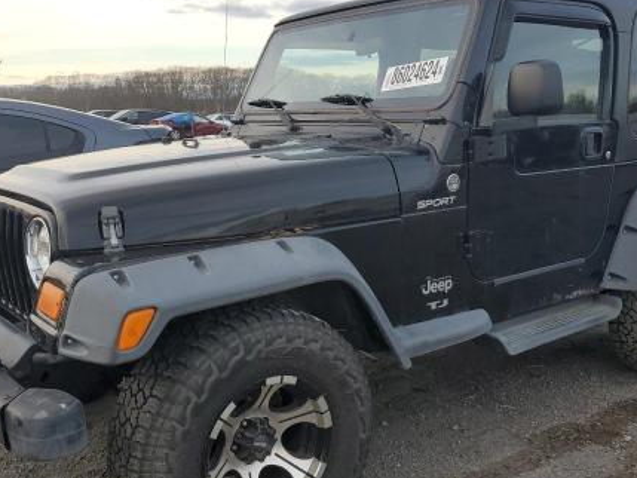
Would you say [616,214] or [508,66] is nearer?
[508,66]

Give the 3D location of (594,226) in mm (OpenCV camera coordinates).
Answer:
(1425, -65, 3801)

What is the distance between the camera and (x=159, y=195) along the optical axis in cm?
255

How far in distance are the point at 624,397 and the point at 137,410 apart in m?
2.80

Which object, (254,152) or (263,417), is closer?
(263,417)

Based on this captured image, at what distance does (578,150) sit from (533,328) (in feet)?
2.96

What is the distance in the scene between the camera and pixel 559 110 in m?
3.26

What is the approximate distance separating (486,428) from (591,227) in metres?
1.16

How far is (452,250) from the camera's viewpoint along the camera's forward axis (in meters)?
3.19

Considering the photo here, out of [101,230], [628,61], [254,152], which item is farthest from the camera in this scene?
[628,61]

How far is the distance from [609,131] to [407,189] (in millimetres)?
1419

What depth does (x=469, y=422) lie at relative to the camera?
3.73 m

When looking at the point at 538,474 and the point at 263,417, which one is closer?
the point at 263,417

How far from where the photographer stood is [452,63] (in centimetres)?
320

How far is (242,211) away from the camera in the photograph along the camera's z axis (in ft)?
8.67

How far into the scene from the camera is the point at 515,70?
307cm

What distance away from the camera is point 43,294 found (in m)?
2.42

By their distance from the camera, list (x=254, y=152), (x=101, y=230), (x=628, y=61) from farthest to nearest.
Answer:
(x=628, y=61)
(x=254, y=152)
(x=101, y=230)

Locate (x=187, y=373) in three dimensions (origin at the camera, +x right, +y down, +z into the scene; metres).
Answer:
(-0.41, 0.42, 2.34)

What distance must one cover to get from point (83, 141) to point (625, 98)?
4.08 metres

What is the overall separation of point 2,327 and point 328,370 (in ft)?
3.97

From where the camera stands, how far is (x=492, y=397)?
159 inches

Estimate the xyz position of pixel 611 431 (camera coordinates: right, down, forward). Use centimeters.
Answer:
(144, 94, 360)
